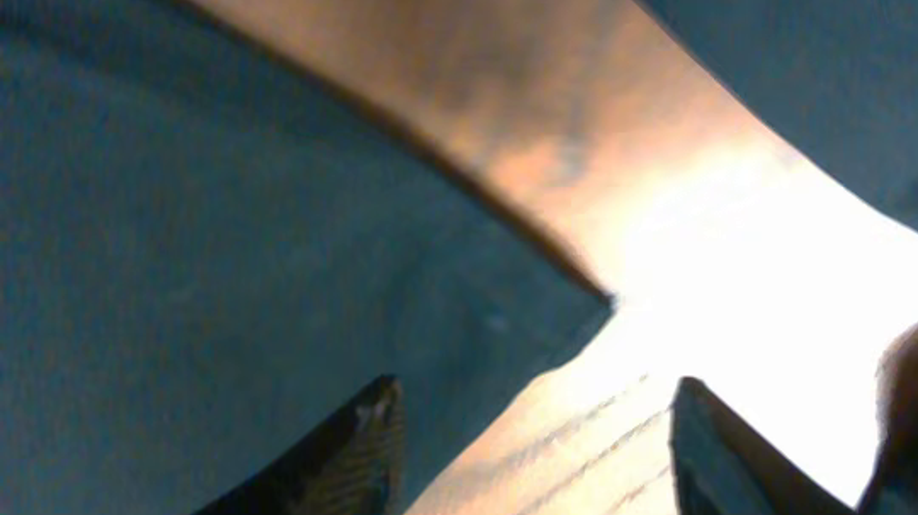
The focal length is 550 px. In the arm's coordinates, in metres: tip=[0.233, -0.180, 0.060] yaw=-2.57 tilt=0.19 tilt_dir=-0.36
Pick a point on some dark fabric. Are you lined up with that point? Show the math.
Dark fabric: pixel (250, 262)
Spot straight below the gripper: (567, 268)
Offset right in the image ≈ -0.104 m
Offset up in the image ≈ -0.004 m
Image right, in the arm's axes = (cos(yaw), sin(yaw)) = (cos(-2.57), sin(-2.57)) = (-0.841, -0.541)
Image up, in the arm's axes = (-sin(yaw), cos(yaw)) = (0.541, -0.841)
Move = offset right * image right + offset up * image up = -0.104 * (-0.841, -0.541) + (-0.004) * (0.541, -0.841) = (0.085, 0.060) m
Goal = tip + move = (0.233, -0.180) + (0.085, 0.060) = (0.318, -0.120) m
Distance to move = sqrt(0.085^2 + 0.060^2) = 0.104 m
Lined up (within 0.02 m)? 0.104 >= 0.02, so no
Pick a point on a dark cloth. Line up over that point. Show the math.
Dark cloth: pixel (889, 28)
Spot straight below the gripper: (567, 268)
Offset right in the image ≈ 0.078 m
Offset up in the image ≈ 0.068 m
Image right, in the arm's axes = (cos(yaw), sin(yaw)) = (cos(-2.57), sin(-2.57)) = (-0.841, -0.541)
Image up, in the arm's axes = (-sin(yaw), cos(yaw)) = (0.541, -0.841)
Move = offset right * image right + offset up * image up = 0.078 * (-0.841, -0.541) + 0.068 * (0.541, -0.841) = (-0.029, -0.099) m
Goal = tip + move = (0.233, -0.180) + (-0.029, -0.099) = (0.204, -0.279) m
Distance to move = sqrt((-0.029)^2 + (-0.099)^2) = 0.103 m
Lined up already (within 0.02 m)? 0.103 >= 0.02, so no
